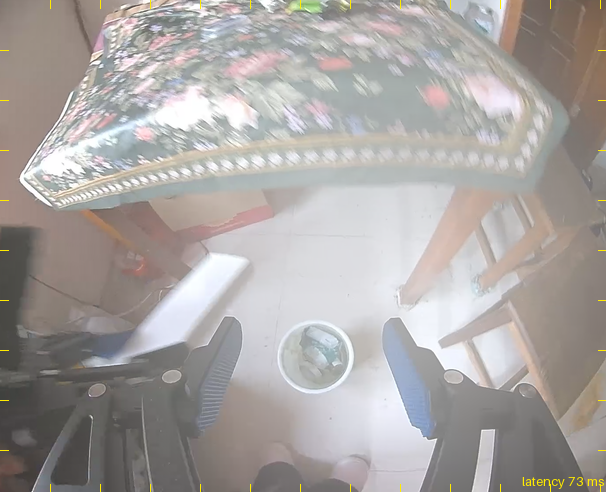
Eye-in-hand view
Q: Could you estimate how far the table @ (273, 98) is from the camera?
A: Approx. 0.185 metres
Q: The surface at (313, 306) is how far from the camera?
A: Approx. 0.845 metres
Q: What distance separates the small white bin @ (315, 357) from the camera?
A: Approx. 0.690 metres
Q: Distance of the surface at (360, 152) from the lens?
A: Approx. 0.226 metres
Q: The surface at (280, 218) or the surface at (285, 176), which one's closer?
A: The surface at (285, 176)
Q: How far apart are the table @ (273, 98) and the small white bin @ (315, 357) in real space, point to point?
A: Approx. 0.655 metres
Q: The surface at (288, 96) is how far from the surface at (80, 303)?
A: Approx. 1.022 metres
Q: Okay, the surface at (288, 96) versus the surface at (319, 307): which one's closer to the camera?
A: The surface at (288, 96)
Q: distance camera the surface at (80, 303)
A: Approx. 0.727 metres
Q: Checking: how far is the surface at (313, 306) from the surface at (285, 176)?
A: Approx. 0.636 metres
